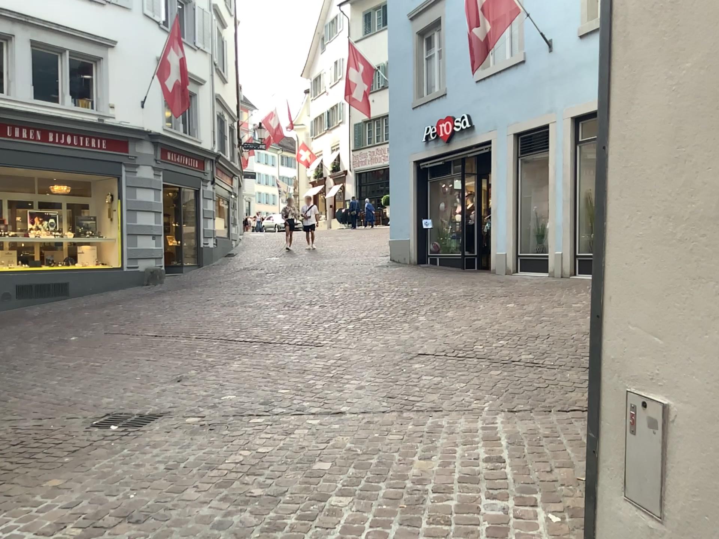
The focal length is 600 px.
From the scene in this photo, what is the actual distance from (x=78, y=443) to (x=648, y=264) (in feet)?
11.8

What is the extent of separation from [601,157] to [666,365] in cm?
60

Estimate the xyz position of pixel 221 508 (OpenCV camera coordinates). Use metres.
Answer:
(-0.59, 1.07, 2.68)

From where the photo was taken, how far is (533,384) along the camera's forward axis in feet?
14.7

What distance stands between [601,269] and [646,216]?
0.22m

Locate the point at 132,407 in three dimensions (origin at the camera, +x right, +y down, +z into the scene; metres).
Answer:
(-1.77, 1.10, 4.77)

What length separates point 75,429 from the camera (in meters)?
4.18

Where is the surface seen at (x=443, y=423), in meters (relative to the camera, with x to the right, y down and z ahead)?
(0.57, 0.97, 3.73)

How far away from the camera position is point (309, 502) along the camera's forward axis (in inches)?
106

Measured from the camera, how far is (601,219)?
1.70 meters

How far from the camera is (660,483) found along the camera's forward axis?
1482 mm

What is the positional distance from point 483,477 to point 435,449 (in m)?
0.46

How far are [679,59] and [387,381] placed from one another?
3.82 m

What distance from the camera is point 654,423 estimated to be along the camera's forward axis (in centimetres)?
150

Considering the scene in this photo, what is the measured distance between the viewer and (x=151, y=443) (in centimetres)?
375

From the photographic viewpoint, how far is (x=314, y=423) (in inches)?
156

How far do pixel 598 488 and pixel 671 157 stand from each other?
3.07ft

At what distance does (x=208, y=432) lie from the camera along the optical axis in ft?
13.0
